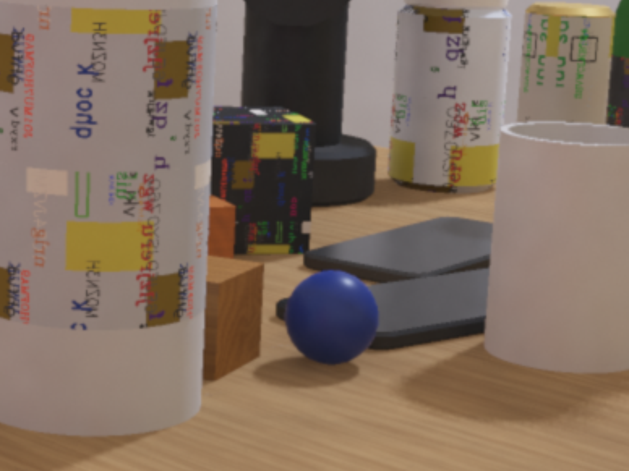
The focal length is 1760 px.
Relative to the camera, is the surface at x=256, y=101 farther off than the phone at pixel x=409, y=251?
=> Yes.
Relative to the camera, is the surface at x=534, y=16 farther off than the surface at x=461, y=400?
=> Yes.
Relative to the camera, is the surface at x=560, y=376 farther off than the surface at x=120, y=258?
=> Yes.
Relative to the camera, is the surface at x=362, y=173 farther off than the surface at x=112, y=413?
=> Yes.
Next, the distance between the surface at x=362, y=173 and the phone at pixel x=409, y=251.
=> About 0.182m.
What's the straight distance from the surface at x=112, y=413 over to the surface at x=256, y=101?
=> About 0.511m.
